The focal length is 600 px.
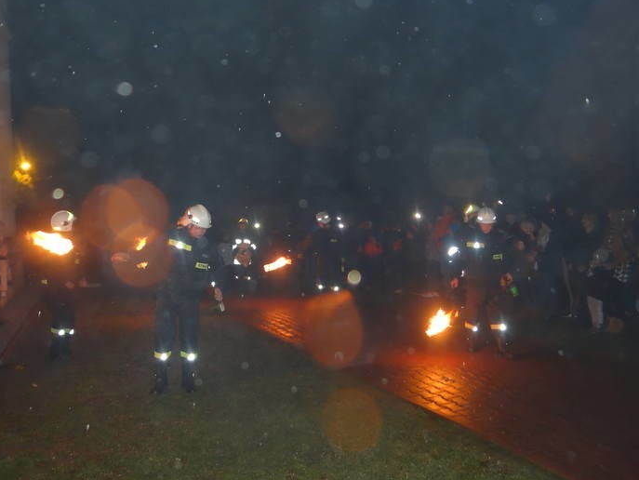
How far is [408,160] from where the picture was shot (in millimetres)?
34805

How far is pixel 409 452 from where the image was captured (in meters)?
5.34

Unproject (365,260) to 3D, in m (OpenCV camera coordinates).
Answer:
(1.28, 0.56, 16.79)

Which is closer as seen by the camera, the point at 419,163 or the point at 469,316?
the point at 469,316

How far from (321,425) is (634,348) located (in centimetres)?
591

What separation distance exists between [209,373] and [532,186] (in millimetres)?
18430

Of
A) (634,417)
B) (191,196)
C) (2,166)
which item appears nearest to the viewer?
(634,417)

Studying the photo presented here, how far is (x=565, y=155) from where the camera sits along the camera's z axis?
21218mm

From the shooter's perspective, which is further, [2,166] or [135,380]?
[2,166]

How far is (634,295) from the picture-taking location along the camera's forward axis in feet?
33.2

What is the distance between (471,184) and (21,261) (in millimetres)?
19955

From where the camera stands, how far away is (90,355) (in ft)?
28.7

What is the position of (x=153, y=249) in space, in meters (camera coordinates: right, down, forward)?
(-1.97, 0.12, 7.03)

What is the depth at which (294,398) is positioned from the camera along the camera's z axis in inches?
270

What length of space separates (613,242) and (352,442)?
6816 millimetres

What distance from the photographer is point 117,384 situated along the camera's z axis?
7324 millimetres

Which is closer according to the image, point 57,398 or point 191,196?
point 57,398

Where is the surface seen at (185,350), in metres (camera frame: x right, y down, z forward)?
(-1.59, 1.31, 7.01)

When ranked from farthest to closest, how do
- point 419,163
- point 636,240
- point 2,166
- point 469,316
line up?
1. point 419,163
2. point 2,166
3. point 636,240
4. point 469,316

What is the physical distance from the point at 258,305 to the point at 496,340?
648 centimetres

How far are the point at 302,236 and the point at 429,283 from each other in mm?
3699

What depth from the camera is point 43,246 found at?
8171 mm

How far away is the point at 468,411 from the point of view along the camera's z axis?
6541mm
